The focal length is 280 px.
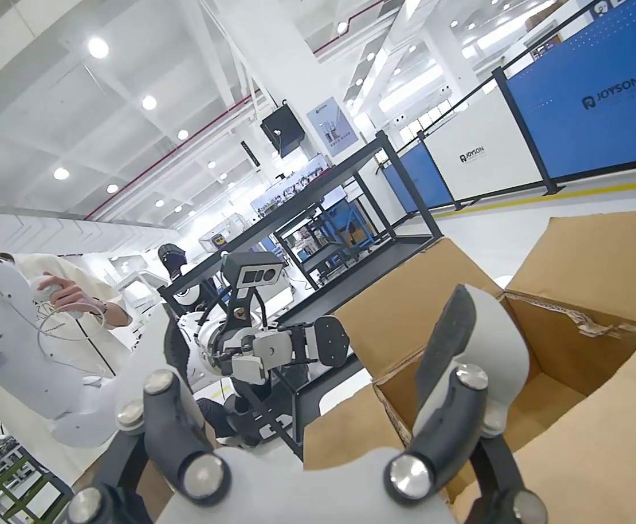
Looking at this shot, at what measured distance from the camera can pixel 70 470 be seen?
0.593 metres

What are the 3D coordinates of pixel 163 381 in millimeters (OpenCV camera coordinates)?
(-45, 35, 78)

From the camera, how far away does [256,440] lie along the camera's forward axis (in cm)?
133.9

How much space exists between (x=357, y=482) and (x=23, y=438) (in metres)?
0.975

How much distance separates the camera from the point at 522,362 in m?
0.075

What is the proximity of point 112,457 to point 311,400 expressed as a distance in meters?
1.088

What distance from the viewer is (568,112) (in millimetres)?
1929

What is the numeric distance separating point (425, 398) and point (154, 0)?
539.5cm

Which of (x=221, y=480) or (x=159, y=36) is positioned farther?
(x=159, y=36)

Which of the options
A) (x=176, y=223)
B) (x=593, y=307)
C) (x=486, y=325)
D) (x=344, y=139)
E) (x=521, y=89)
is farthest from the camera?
(x=176, y=223)

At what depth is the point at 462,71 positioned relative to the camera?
499.9cm

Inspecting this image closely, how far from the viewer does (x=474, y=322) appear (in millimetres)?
79

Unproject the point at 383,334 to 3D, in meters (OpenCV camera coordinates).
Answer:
(0.088, 0.107, 0.387)

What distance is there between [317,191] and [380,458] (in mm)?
820

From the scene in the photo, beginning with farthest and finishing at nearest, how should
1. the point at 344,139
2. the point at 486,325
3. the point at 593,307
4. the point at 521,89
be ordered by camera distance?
the point at 344,139 > the point at 521,89 > the point at 593,307 > the point at 486,325

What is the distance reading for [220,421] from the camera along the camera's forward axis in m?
1.371

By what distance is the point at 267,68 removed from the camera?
11.847 feet

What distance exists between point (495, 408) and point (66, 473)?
952 millimetres

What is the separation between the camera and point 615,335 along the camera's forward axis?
236 millimetres

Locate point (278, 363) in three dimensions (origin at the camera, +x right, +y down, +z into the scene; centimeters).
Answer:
(-4.7, 11.7, 30.5)

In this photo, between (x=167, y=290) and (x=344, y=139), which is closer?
(x=167, y=290)

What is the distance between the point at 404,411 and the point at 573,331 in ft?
0.754

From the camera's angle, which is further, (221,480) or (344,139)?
(344,139)
